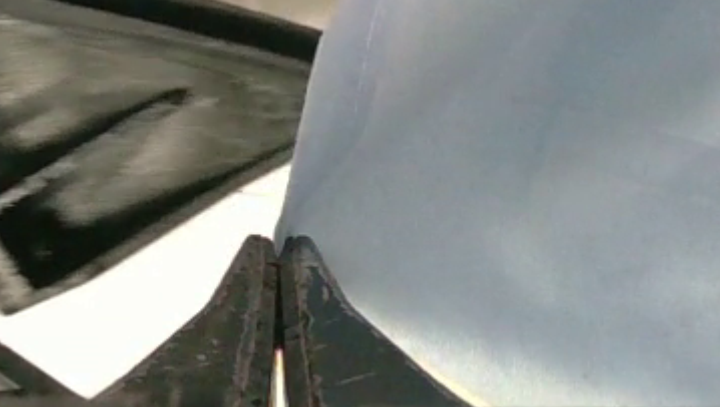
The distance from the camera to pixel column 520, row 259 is 27.5 cm.
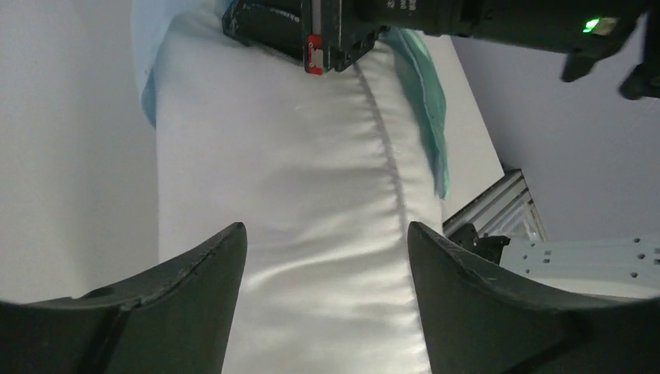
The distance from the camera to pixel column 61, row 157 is 34.4 cm.
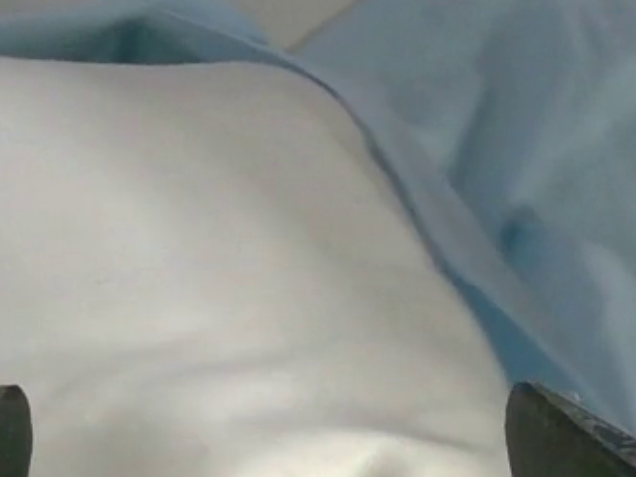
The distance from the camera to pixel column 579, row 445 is 11.3 cm.
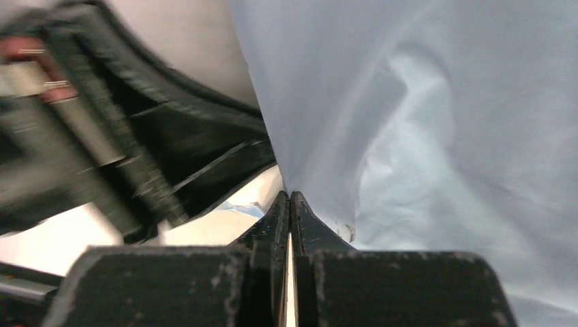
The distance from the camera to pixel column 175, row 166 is 13.6 cm.
